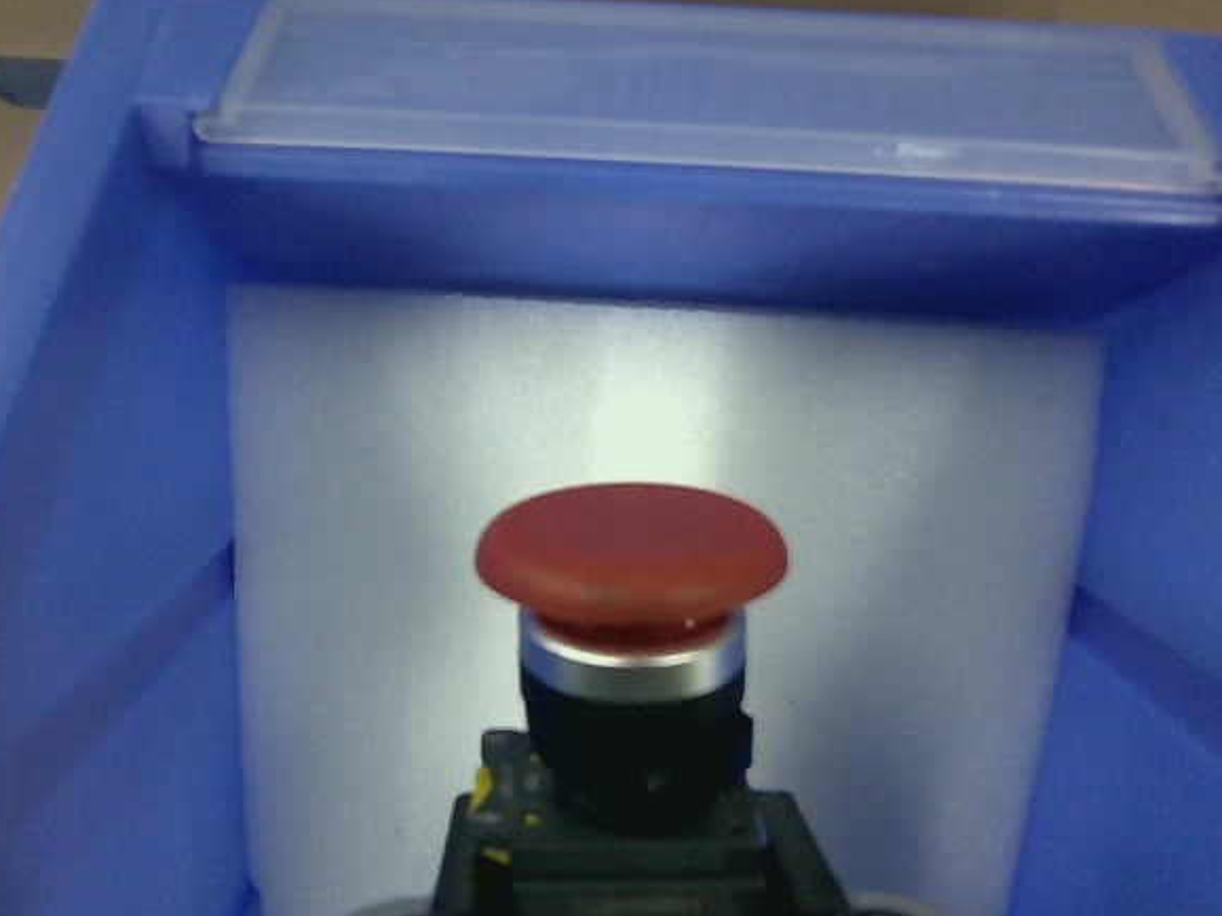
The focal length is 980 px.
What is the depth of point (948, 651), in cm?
20.9
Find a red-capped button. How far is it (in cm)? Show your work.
Location: (619, 562)
Edge pixels: (478, 564), (786, 564)
Apparent size = 786 - 478 = 308 px
True size ~ 4.2 cm
Depth = focal length * true size / apparent size = 980 * 4.2 / 308 = 13.4 cm
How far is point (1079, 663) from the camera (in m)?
0.201
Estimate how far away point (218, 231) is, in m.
0.171
